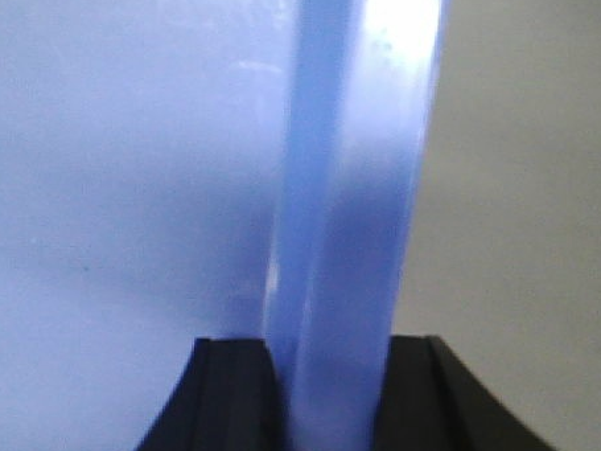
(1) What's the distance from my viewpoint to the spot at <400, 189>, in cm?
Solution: It's about 9.9 cm away.
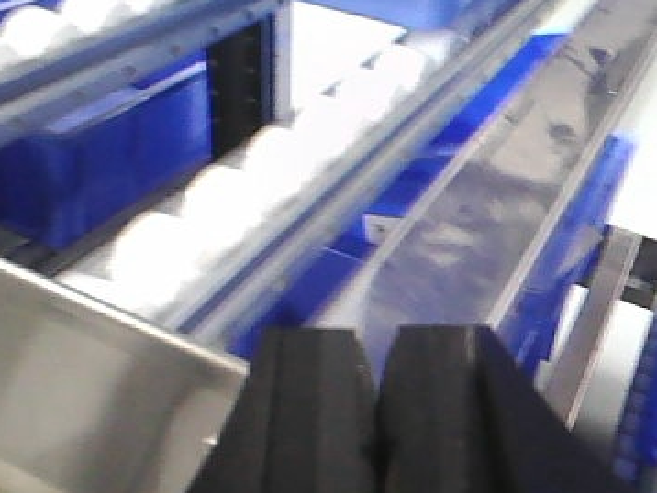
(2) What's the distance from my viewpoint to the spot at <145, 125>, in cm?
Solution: It's about 104.6 cm away.
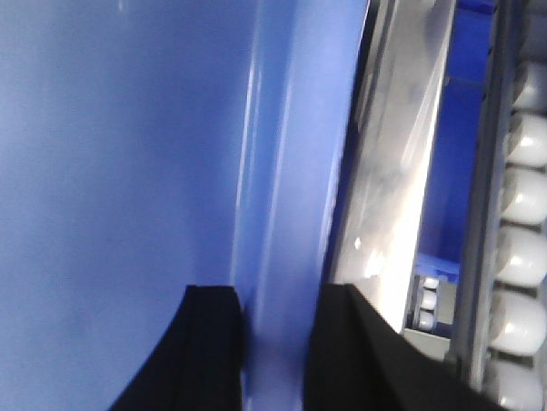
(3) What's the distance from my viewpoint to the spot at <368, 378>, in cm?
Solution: It's about 7.8 cm away.
